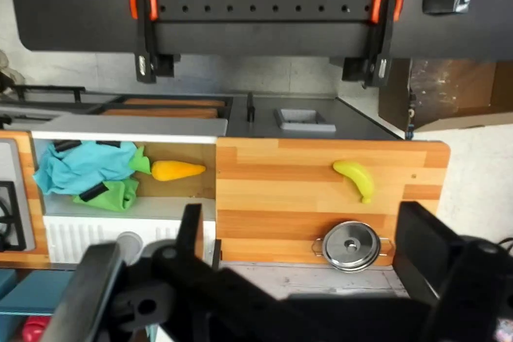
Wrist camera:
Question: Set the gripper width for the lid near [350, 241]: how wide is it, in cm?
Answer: 10.0

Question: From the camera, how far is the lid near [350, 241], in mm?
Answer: 661

